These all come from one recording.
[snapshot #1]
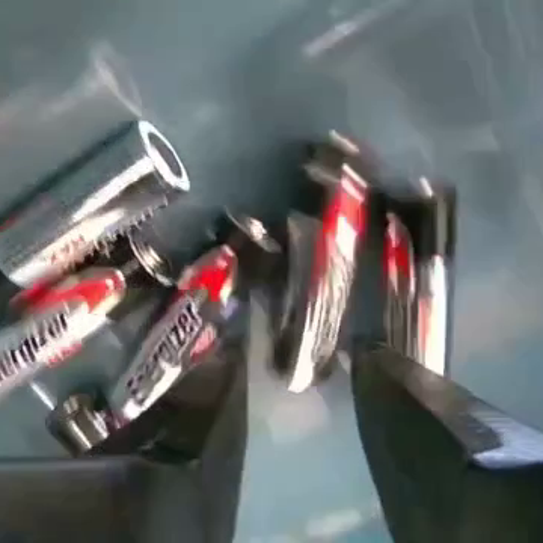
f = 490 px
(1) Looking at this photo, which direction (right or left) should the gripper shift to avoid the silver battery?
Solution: Right.
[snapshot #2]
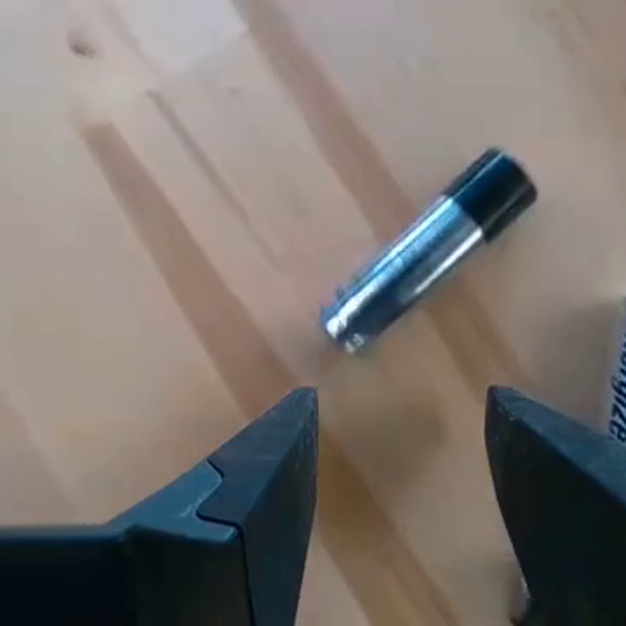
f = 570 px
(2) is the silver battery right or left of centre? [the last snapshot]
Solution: Right.
